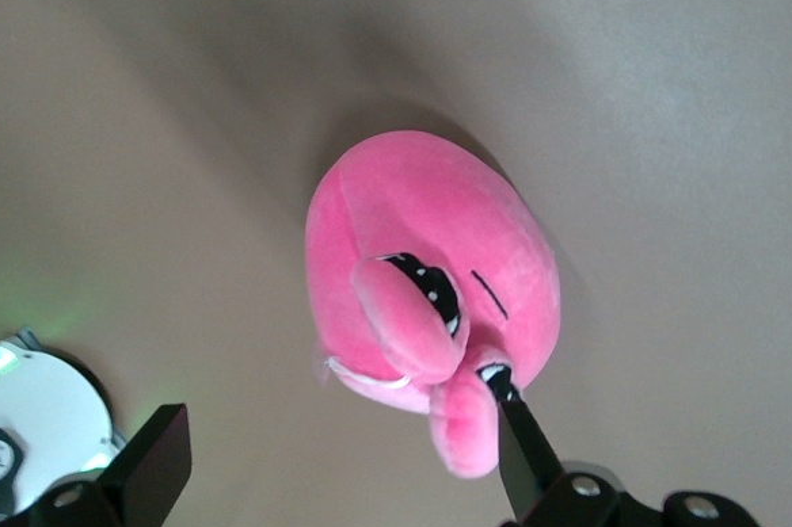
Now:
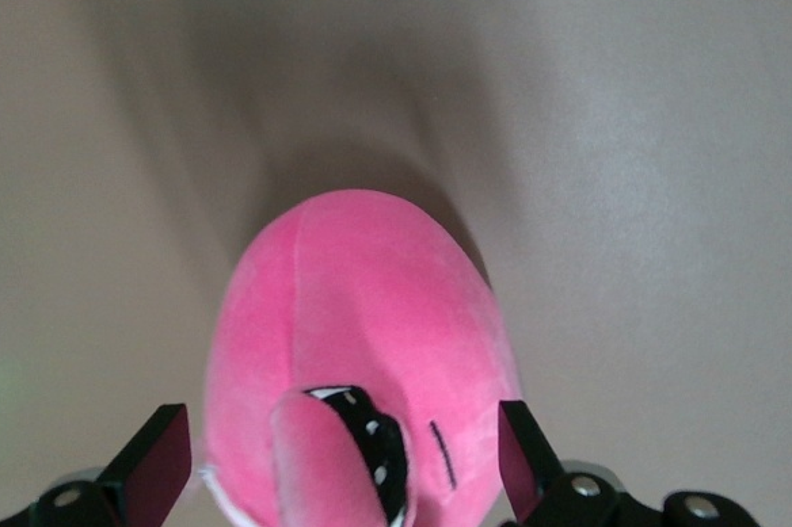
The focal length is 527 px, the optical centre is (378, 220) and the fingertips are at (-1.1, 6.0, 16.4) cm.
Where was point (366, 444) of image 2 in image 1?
[419, 280]
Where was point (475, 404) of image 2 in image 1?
[502, 251]
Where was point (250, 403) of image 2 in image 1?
[342, 298]
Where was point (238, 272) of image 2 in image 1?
[308, 220]
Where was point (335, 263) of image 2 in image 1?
[371, 184]
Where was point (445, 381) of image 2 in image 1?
[473, 240]
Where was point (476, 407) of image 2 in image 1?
[504, 253]
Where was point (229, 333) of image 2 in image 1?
[315, 261]
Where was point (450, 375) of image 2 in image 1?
[476, 235]
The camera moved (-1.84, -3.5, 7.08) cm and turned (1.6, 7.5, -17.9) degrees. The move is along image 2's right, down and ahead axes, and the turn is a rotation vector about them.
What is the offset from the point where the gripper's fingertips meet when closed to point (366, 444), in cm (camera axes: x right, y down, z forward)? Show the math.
In image 1: (419, 280)
Lens distortion: small
Without the rotation = (419, 280) rotated by (-1.6, -7.5, 17.9) degrees = (328, 294)
Shift in y = 294 − 444 = -150 px
Pixels from centre = 294 − 220 = 74 px
Depth = (focal length × move down − pixels from centre × move ahead) ÷ shift = (527 × (-3.5) − 74 × 7.08) ÷ (-150) = (-1844.5 − 523.92) ÷ (-150) = -2368.42 ÷ (-150) = 15.8 cm
Right of the camera = (x − centre x) × depth ÷ focal length = (366 − 378) × 15.8 ÷ 527 = -0.4 cm
Down from the camera = (y − centre y) × depth ÷ focal length = (444 − 220) × 15.8 ÷ 527 = 6.7 cm
Offset = (right, down, depth) − fingertips = (-0.4, 6.7, 15.8) − (-1.1, 6.0, 16.4) = (0.7, 0.7, -0.6) cm
Between the fingers? yes
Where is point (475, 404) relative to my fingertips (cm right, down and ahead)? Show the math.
In image 1: (502, 251)
Lens distortion: small
Without the rotation = (502, 251) rotated by (-1.6, -7.5, 17.9) degrees = (415, 290)
Shift in y = 290 − 404 = -114 px
Pixels from centre = 290 − 220 = 70 px
Depth = (focal length × move down − pixels from centre × move ahead) ÷ shift = (527 × (-3.5) − 70 × 7.08) ÷ (-114) = (-1844.5 − 495.6) ÷ (-114) = -2340.1 ÷ (-114) = 20.5 cm
Right of the camera = (x − centre x) × depth ÷ focal length = (475 − 378) × 20.5 ÷ 527 = 3.8 cm
Down from the camera = (y − centre y) × depth ÷ focal length = (404 − 220) × 20.5 ÷ 527 = 7.2 cm
Offset = (right, down, depth) − fingertips = (3.8, 7.2, 20.5) − (-1.1, 6.0, 16.4) = (4.9, 1.2, 4.1) cm
Between the fingers? no
